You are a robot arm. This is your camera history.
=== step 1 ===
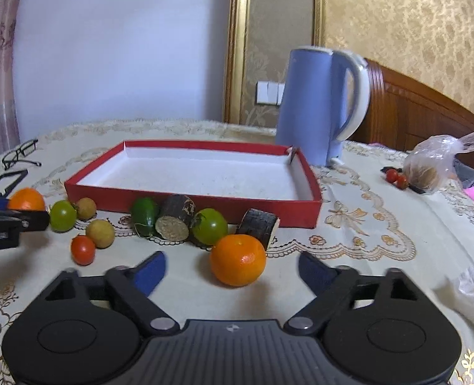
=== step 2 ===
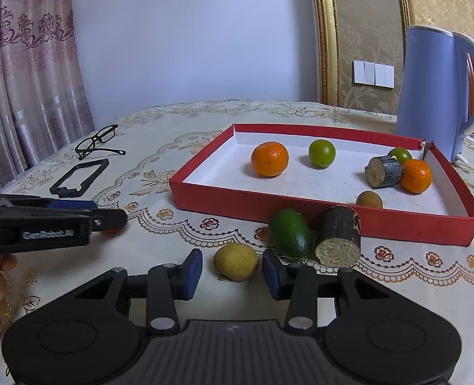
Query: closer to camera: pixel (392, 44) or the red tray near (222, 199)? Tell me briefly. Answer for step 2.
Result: Closer: the red tray near (222, 199)
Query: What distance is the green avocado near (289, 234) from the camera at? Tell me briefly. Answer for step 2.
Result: 16.4 cm, roughly.
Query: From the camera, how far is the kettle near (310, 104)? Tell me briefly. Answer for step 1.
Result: Around 39.7 cm.
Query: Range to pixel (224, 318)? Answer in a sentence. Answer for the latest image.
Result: Pixel (224, 318) sits about 13.4 cm away.
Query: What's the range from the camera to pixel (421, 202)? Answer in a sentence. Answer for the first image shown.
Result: It's 33.2 cm away.
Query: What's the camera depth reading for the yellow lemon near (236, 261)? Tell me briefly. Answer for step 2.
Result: Depth: 14.8 cm.
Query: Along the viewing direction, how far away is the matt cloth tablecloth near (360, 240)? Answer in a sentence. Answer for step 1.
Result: The depth is 23.6 cm.
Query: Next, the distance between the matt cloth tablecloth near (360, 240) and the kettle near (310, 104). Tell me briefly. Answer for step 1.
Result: roughly 26.7 cm
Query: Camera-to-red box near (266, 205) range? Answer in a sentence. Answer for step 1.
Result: The camera is 23.4 cm from the red box near (266, 205).
